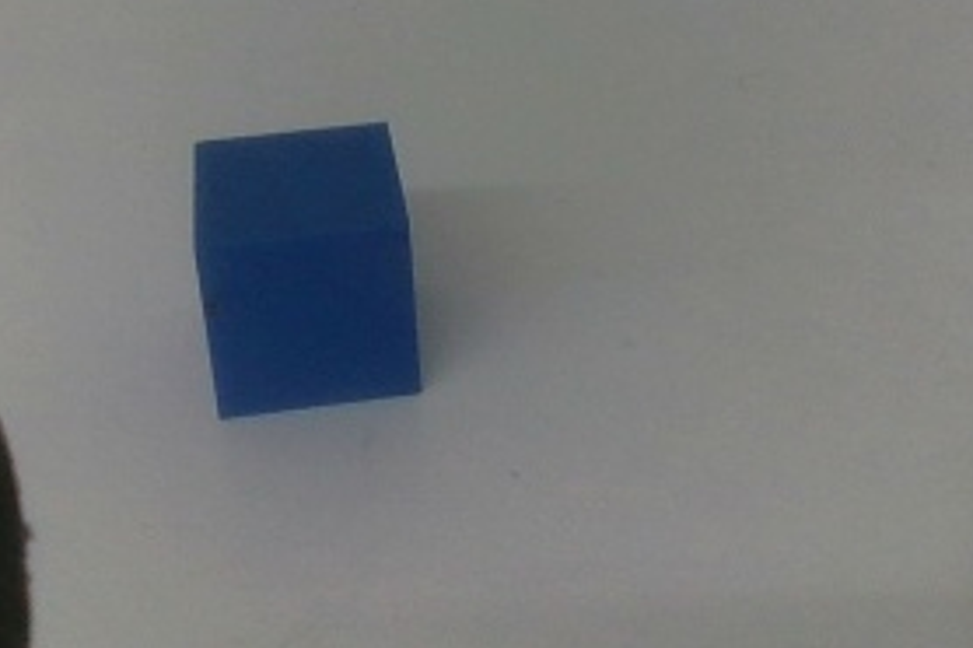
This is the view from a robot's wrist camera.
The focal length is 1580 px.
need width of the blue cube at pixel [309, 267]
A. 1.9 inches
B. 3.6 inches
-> A
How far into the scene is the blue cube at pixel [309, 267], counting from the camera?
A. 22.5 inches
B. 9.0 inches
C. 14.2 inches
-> C
